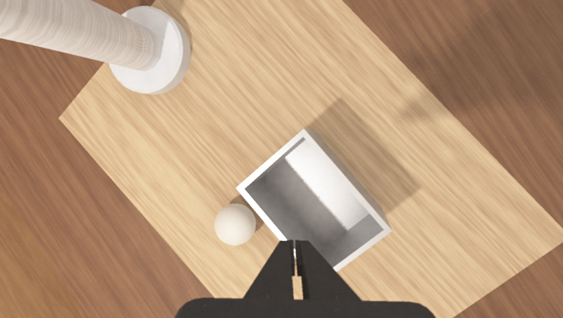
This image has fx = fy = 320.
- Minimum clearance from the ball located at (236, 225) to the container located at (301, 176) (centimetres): 2.6
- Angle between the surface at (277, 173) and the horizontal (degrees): 0
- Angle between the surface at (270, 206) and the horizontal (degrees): 90
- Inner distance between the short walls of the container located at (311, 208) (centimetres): 9.9
